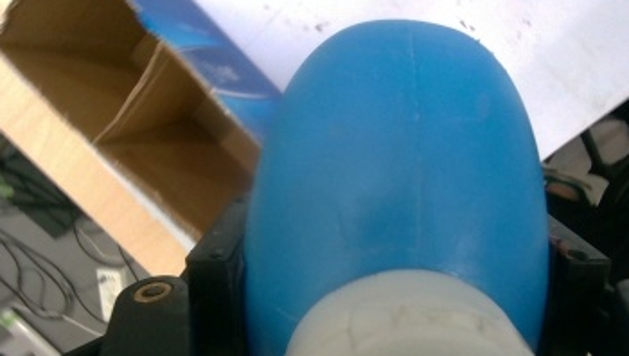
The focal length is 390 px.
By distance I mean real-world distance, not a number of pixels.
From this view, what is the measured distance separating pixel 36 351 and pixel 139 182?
1655 mm

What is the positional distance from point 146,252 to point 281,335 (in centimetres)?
52.6

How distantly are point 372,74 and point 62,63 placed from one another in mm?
355

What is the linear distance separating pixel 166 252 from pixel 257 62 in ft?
0.938

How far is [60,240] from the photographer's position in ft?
4.465

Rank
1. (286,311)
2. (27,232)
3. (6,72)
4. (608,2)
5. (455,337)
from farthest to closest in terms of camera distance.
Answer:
(27,232) → (6,72) → (608,2) → (286,311) → (455,337)

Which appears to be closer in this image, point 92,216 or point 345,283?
point 345,283

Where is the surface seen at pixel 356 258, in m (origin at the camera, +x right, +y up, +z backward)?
(0.007, -0.013, -0.065)

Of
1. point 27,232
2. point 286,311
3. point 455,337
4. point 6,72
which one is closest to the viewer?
point 455,337

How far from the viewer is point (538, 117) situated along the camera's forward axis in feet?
1.284

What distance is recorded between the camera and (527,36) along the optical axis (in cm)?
37.4

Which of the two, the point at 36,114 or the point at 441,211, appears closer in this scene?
the point at 441,211

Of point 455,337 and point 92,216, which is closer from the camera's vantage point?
point 455,337

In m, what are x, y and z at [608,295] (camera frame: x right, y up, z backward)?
(0.054, -0.021, -0.067)

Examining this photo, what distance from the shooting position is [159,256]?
53.8cm

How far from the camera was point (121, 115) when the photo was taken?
295mm

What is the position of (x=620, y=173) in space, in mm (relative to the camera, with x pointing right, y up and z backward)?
(491, 8, -594)

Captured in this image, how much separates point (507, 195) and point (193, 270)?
0.197 ft

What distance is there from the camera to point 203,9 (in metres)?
0.424

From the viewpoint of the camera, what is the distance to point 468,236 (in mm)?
65

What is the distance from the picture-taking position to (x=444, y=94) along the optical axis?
7.4 centimetres

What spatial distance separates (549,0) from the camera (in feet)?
1.191

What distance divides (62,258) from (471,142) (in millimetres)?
1615
